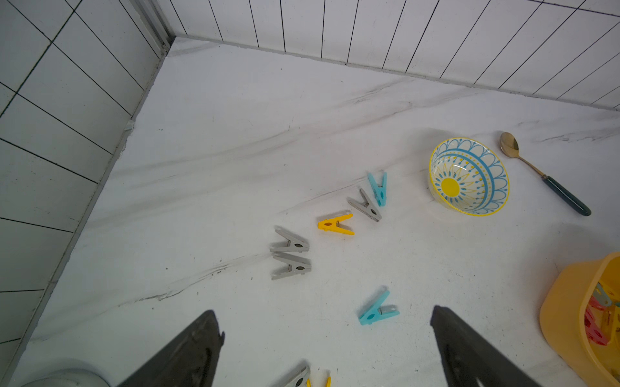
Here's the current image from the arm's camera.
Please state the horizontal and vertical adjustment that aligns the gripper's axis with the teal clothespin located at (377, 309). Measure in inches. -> The gripper should go 3.1 in right and 7.0 in down.
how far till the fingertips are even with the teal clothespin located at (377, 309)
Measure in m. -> Close to 0.137 m.
